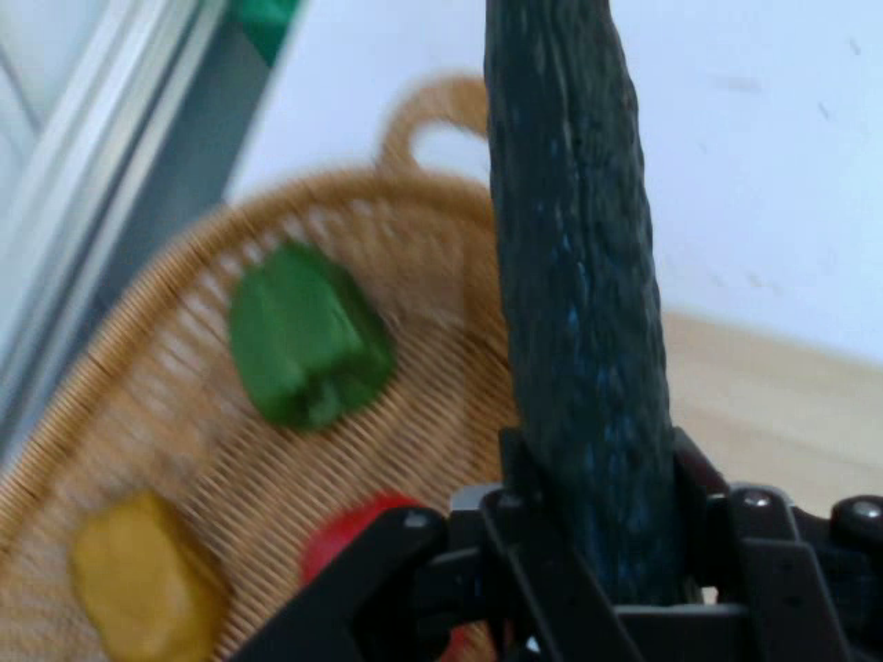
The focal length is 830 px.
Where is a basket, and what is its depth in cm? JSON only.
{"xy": [138, 414], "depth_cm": 43.0}
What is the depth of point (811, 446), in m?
0.386
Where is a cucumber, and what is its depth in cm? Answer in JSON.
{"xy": [578, 319], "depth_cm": 14.4}
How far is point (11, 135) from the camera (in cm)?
64.5
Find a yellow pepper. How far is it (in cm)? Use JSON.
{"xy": [144, 579], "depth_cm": 37.9}
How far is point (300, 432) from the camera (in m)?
0.438
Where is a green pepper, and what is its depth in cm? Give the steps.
Location: (306, 335)
Endpoints: (251, 266), (352, 411)
Span in the image = √((352 - 251)² + (411 - 266)²) = 177 px
Actual span ≈ 8.7 cm
Depth = focal length · actual span / span in the image = 830 · 8.7 / 177 = 40.8 cm
